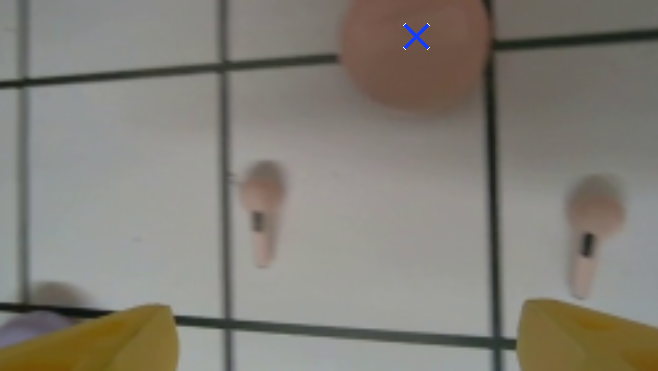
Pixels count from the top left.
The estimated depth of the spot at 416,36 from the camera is 16.6 cm.
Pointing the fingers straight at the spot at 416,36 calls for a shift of 2.5 cm to the right and 3.3 cm up.
